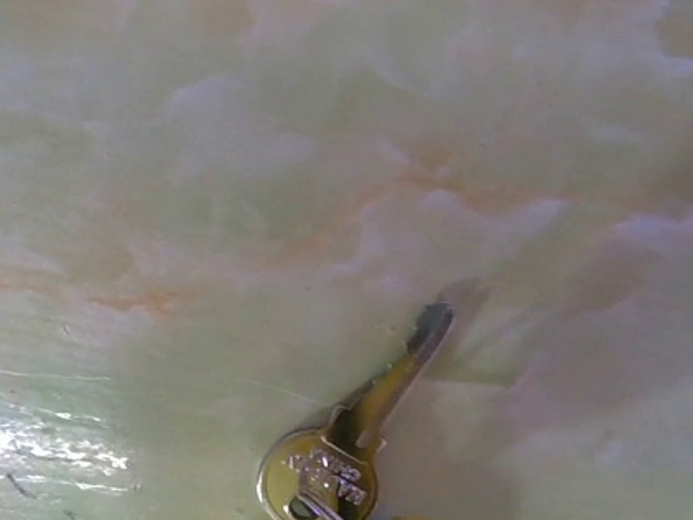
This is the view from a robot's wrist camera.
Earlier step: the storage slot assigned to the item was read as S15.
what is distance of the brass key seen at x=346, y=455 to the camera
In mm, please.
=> 96
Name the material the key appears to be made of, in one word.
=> Metal
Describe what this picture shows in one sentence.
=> A key with a ring through its head lies on a pale, marble-patterned surface with orange-brown veins.
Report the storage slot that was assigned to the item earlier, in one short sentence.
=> The assigned storage slot was S15.
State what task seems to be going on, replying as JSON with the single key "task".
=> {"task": "unclear, possibly approaching or picking up a key"}
